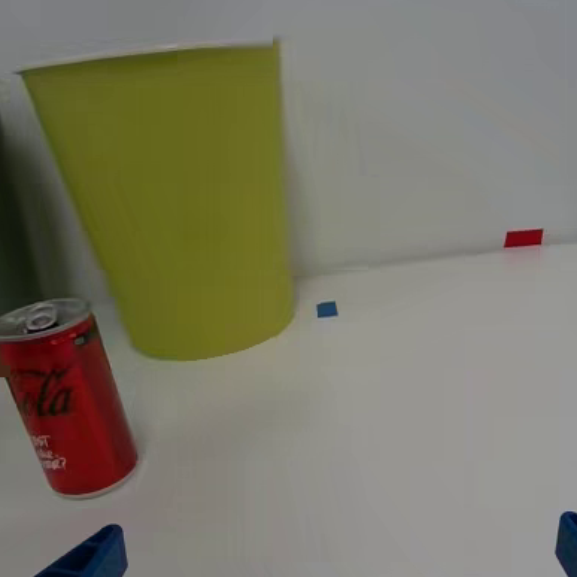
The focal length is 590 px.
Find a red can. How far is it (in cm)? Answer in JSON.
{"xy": [60, 373], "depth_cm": 30.2}
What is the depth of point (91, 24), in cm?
51.4
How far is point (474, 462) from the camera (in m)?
0.33
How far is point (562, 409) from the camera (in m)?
0.37
